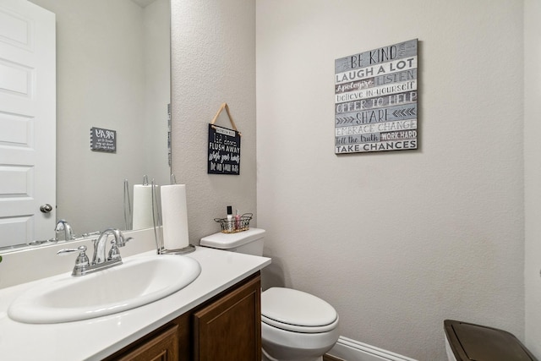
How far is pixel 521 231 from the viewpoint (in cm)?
112

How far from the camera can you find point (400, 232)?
1381 millimetres

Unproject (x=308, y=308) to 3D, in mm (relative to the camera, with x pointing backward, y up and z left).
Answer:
(-1290, -676, -204)

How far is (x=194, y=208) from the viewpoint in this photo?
1.41 metres

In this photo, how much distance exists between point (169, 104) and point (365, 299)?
63.0 inches

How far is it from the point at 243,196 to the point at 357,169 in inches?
31.6

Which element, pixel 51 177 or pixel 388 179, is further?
pixel 388 179

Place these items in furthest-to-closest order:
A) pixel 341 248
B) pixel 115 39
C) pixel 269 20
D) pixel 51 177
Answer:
pixel 269 20
pixel 341 248
pixel 115 39
pixel 51 177

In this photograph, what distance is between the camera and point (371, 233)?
1.46m

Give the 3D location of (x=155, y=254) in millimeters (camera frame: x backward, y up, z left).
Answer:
(-1098, -335, 516)

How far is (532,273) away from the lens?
1031mm

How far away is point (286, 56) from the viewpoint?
175cm

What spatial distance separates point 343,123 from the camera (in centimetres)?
152

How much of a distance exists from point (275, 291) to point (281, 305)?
180 millimetres

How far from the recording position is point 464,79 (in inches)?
48.2

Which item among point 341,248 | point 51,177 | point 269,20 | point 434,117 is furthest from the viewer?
point 269,20

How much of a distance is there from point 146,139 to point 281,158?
905 millimetres

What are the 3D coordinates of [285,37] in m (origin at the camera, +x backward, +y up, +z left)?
(-1.77, 1.04, -0.11)

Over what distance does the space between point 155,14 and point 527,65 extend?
5.79 ft

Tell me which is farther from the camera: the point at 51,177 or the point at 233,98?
the point at 233,98

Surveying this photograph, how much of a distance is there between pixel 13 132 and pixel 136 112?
0.45m

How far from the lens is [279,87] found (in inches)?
70.4

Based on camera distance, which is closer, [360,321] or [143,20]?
[143,20]
